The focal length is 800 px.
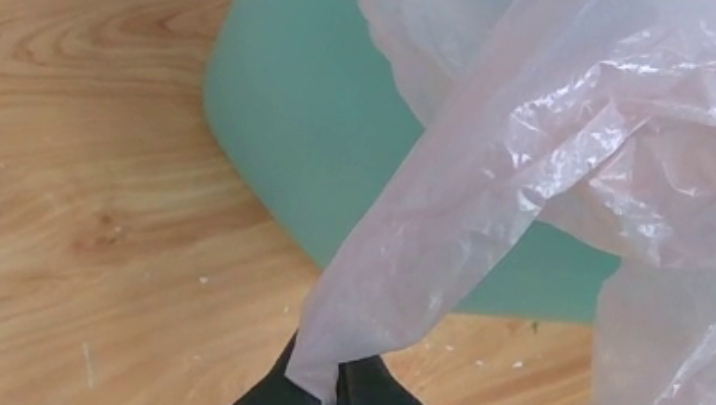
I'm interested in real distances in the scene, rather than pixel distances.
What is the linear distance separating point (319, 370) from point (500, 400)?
38.4 cm

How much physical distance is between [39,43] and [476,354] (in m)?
0.29

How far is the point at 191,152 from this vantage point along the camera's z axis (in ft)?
1.38

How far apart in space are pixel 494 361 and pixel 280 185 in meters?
0.18

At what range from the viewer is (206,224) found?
0.42 metres

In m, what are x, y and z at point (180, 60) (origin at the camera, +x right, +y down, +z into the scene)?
(-0.096, -0.076, 0.427)

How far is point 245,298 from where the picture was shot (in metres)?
0.42

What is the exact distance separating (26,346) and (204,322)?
0.09 m

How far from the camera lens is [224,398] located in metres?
0.41

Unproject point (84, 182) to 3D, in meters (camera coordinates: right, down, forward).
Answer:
(-0.139, -0.010, 0.399)

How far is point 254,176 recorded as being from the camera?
40.5 centimetres

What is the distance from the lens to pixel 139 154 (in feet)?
1.35

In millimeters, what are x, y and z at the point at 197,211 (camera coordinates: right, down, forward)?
(-85, 5, 418)

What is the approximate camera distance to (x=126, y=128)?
1.349 ft

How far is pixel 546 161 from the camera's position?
0.362ft

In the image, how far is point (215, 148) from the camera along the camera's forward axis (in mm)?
427
